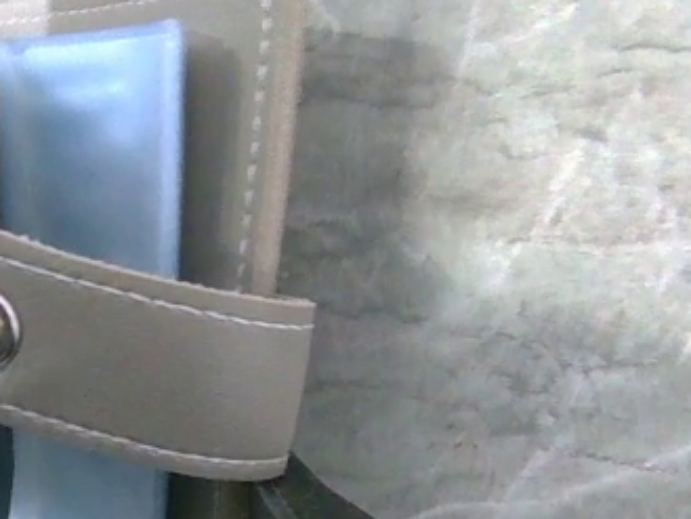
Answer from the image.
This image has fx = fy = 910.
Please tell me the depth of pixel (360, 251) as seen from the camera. About 13.8 cm
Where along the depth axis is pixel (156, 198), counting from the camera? About 10.5 cm
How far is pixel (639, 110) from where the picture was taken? About 12.2 cm
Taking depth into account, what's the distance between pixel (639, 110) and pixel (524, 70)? About 1.5 cm
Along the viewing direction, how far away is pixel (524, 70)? About 12.6 cm
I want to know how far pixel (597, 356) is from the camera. About 12.8 cm
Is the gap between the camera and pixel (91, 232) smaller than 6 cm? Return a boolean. False
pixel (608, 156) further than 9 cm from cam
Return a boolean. True
